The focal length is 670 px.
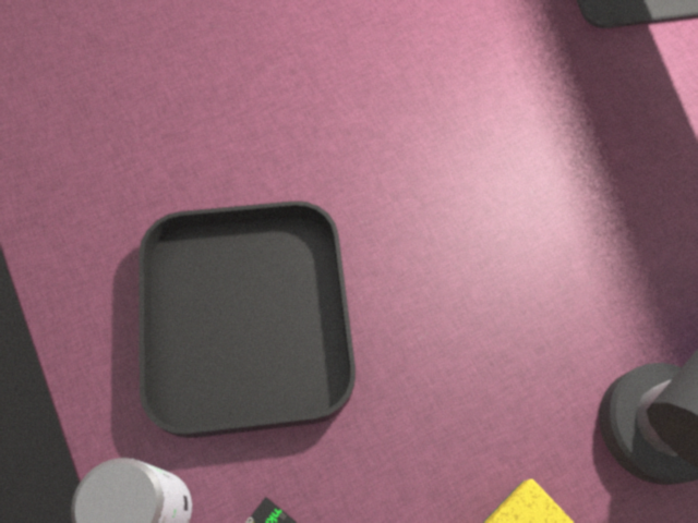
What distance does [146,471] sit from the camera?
49.6 centimetres

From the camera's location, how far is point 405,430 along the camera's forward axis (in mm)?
632

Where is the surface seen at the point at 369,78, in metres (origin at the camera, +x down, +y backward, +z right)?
(-0.213, -0.782, 0.024)

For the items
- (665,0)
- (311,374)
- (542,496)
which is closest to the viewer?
(542,496)

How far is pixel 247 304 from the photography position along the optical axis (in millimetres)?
670

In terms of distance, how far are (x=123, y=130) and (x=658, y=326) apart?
605 millimetres

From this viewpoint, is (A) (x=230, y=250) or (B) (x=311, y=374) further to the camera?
(A) (x=230, y=250)

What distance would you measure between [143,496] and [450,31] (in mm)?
618

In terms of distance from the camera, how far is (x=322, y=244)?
0.70m

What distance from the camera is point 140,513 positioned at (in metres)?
0.48

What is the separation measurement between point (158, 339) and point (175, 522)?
182 mm

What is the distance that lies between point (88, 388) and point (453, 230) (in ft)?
1.30

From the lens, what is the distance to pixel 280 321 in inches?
26.16

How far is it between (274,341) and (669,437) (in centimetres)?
35.6

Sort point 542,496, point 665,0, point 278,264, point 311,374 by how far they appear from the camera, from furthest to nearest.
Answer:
point 665,0 → point 278,264 → point 311,374 → point 542,496

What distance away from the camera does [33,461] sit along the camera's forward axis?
1400 mm

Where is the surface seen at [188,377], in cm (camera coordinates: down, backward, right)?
(11.1, -64.1, -15.4)

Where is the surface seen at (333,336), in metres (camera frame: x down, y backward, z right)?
(0.074, -0.661, -0.016)

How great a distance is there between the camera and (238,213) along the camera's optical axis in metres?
0.68

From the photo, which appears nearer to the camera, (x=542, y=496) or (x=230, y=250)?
(x=542, y=496)

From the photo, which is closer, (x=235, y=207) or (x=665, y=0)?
(x=235, y=207)

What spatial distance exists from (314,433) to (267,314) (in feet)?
0.41

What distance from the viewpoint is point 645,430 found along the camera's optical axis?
597mm
